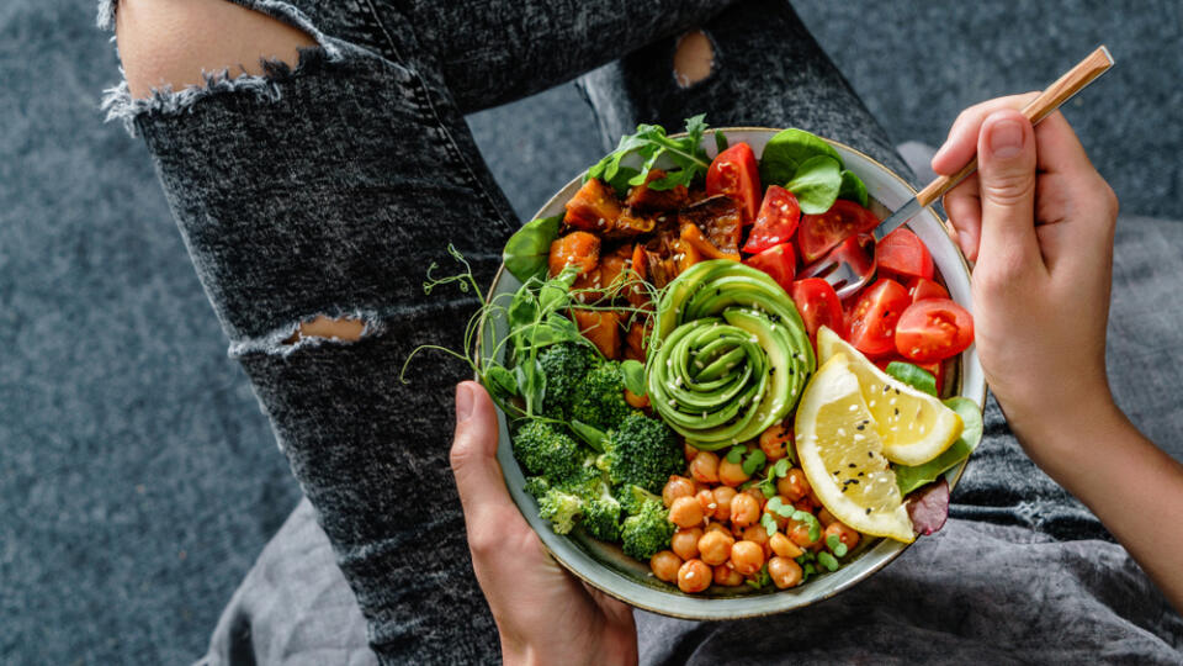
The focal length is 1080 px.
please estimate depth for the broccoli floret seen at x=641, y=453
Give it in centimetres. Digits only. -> 45.6
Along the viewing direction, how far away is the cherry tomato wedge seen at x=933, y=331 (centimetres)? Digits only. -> 44.6
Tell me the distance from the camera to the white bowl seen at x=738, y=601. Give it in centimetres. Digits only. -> 44.8
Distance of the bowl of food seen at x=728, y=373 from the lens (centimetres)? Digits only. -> 44.2
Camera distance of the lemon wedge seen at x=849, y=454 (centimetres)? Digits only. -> 43.8
